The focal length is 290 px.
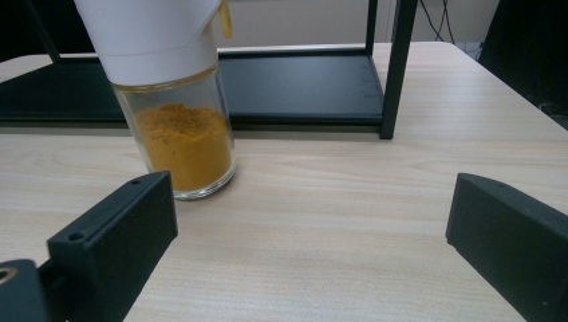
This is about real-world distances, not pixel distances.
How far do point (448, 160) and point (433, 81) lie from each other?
0.513 ft

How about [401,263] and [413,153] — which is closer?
[401,263]

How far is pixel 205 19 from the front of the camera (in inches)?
5.40

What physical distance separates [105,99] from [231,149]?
193mm

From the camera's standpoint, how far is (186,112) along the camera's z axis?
5.95 inches

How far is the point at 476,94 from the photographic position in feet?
0.956

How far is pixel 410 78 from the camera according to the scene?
0.336 meters

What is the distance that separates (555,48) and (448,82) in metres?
0.894

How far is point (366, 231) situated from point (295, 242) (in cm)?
3.9

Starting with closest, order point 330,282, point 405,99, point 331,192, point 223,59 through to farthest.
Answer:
point 330,282 → point 331,192 → point 405,99 → point 223,59

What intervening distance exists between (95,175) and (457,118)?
297 mm

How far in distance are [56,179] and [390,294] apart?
0.234 metres

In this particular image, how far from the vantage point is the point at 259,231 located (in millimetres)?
163

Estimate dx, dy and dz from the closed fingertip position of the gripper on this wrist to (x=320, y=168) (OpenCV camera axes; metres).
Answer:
(0.017, -0.002, 0.095)

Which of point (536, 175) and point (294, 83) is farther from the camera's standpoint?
point (294, 83)

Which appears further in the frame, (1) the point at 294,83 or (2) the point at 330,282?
(1) the point at 294,83

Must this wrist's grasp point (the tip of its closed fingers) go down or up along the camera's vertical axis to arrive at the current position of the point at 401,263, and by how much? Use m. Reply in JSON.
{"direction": "down", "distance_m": 0.043}

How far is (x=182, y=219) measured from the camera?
17.4 centimetres

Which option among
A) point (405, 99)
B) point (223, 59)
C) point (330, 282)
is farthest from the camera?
point (223, 59)

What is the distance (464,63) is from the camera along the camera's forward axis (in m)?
0.367

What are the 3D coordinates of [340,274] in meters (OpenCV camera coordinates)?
(0.027, 0.054, 0.139)

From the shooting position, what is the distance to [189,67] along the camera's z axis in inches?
5.58

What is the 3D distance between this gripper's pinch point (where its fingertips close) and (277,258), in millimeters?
57

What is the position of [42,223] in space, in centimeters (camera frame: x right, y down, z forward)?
(-14.7, 3.8, 17.6)

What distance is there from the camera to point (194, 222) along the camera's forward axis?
0.563 ft

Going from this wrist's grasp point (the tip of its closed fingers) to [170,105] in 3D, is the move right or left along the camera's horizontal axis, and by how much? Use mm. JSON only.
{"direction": "left", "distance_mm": 66}

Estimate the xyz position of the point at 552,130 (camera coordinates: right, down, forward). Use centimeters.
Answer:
(21.3, -2.4, 23.0)
